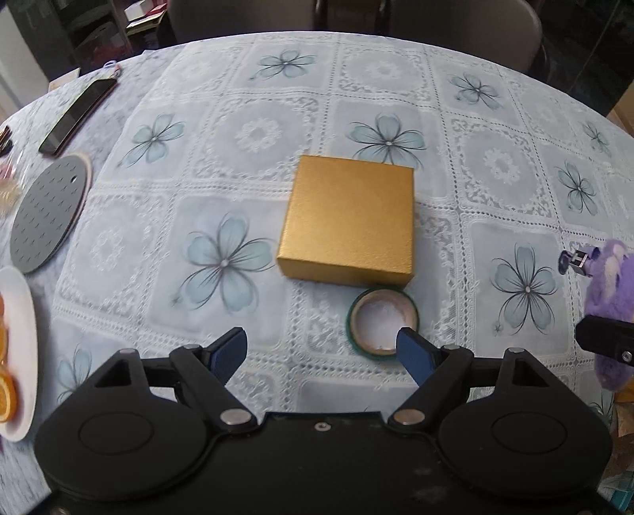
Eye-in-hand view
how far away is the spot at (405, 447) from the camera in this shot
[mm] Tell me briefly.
Roughly 51 mm.
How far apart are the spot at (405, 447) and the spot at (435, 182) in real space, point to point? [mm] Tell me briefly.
Around 232 mm, point to point.
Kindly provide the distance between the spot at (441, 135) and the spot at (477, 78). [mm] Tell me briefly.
About 162 mm apart.
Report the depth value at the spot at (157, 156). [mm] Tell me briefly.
About 253 mm from the camera.
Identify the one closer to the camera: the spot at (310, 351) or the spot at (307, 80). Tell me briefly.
Closer: the spot at (310, 351)
